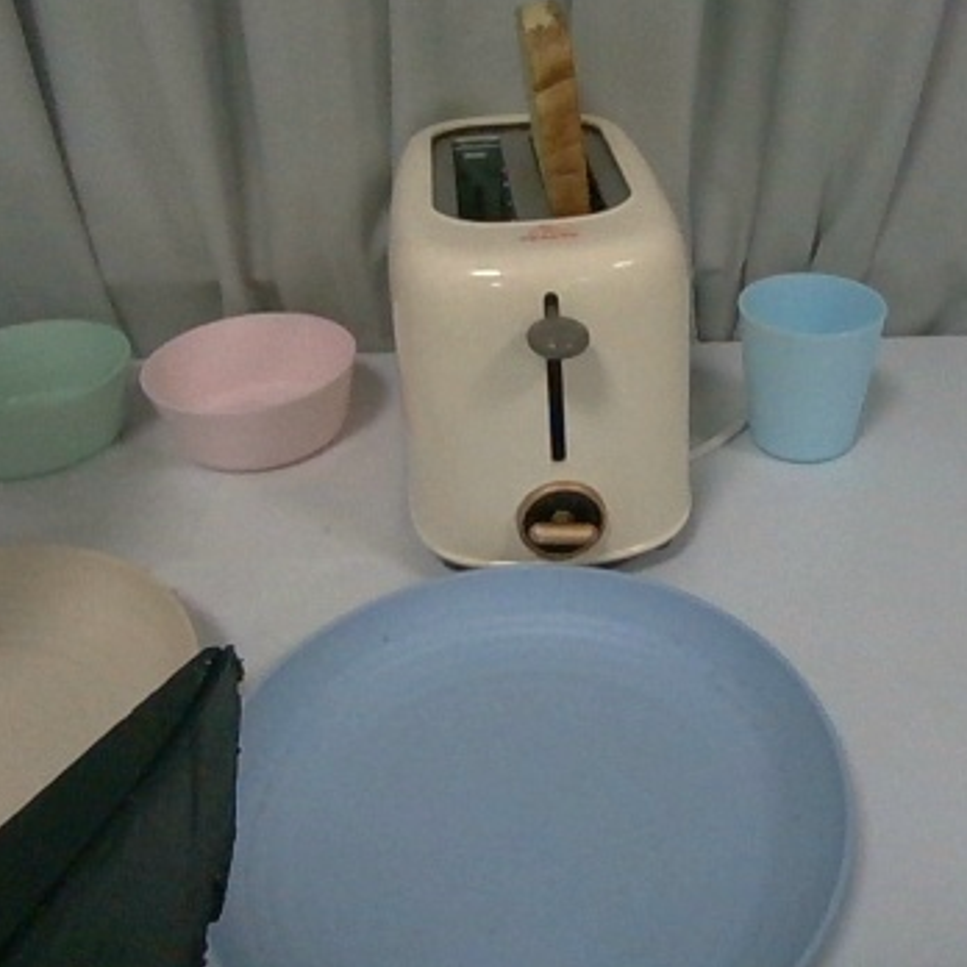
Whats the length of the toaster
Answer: 18.5 centimetres.
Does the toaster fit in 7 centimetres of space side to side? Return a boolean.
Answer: False
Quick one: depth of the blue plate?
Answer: 39.4 centimetres.
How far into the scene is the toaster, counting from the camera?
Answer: 43.3 centimetres.
